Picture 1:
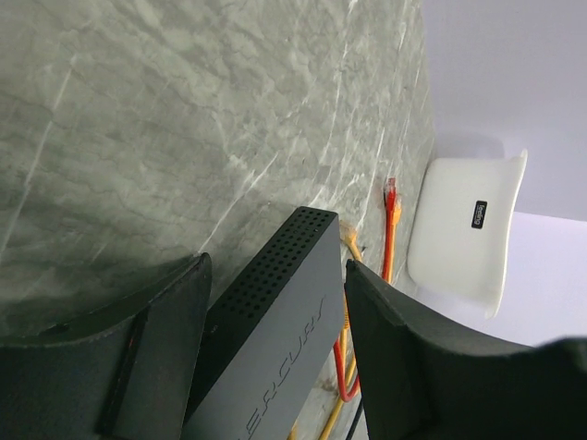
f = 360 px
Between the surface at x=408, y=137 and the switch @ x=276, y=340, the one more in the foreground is the switch @ x=276, y=340.
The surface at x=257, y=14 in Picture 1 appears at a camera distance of 15.6 centimeters.
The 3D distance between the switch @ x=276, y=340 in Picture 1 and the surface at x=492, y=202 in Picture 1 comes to 51.3 centimeters.
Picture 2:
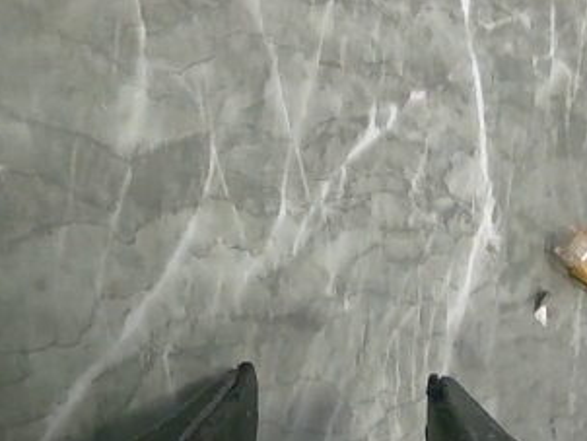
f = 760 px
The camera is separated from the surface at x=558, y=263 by 26.0 centimeters.
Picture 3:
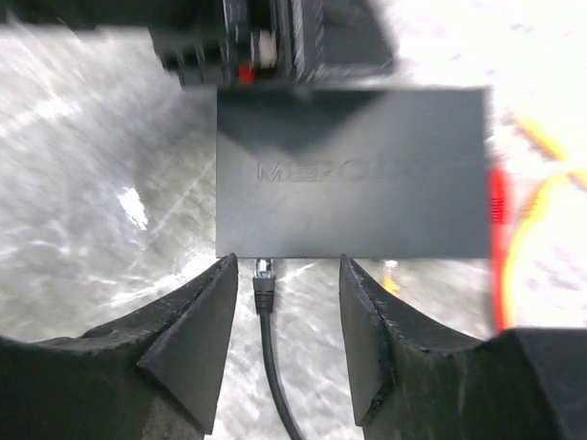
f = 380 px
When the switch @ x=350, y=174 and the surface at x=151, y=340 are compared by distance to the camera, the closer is the surface at x=151, y=340.
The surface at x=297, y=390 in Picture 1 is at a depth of 19.2 centimeters.
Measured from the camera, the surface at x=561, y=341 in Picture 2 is 25.3 centimeters away.
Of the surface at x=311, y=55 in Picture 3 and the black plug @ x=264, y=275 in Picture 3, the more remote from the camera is the black plug @ x=264, y=275 in Picture 3.
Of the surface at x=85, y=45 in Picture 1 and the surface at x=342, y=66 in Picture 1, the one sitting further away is the surface at x=342, y=66 in Picture 1.
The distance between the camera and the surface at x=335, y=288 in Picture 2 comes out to 17.8 centimeters.
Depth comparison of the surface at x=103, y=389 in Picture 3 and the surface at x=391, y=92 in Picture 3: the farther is the surface at x=391, y=92 in Picture 3.
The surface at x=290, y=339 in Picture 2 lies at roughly 16.5 centimeters from the camera.
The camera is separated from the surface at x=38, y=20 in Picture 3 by 12.0 centimeters.
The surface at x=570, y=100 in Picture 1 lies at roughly 48.9 centimeters from the camera.
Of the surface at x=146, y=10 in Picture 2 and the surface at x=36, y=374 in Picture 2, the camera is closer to the surface at x=36, y=374 in Picture 2.
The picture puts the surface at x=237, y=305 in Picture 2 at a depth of 15.7 centimeters.
